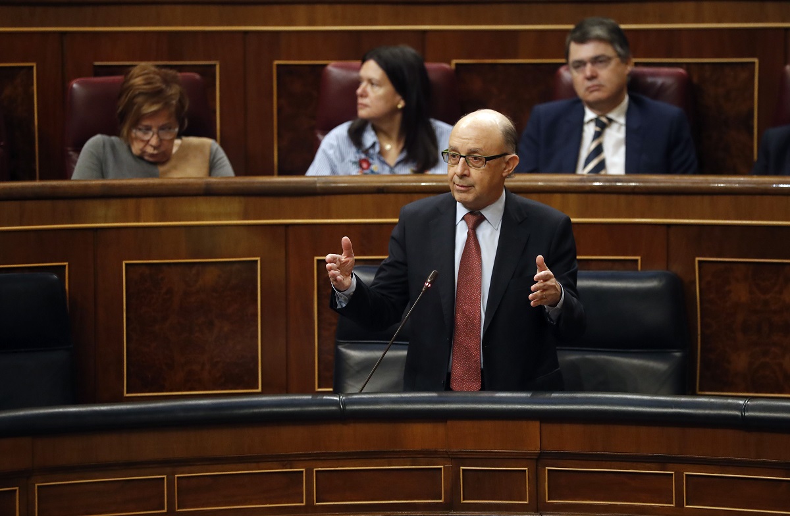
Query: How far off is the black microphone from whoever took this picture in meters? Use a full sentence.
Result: The distance between the lens and the black microphone is 3.37 m.
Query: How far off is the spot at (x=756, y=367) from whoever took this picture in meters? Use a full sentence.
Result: The distance between the lens and the spot at (x=756, y=367) is 4.00 m.
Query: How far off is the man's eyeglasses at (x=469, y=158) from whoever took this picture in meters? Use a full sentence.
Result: The distance between the lens and the man's eyeglasses at (x=469, y=158) is 3.59 m.
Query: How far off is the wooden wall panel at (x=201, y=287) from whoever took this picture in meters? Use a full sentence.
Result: The distance between the lens and the wooden wall panel at (x=201, y=287) is 4.08 m.
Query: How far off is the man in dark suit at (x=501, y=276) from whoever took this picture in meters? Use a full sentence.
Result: The distance between the lens and the man in dark suit at (x=501, y=276) is 3.61 m.
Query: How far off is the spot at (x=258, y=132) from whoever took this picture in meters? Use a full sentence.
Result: The distance between the lens and the spot at (x=258, y=132) is 5.08 m.
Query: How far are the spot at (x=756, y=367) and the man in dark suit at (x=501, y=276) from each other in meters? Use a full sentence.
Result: The segment joining the spot at (x=756, y=367) and the man in dark suit at (x=501, y=276) has a length of 0.82 m.
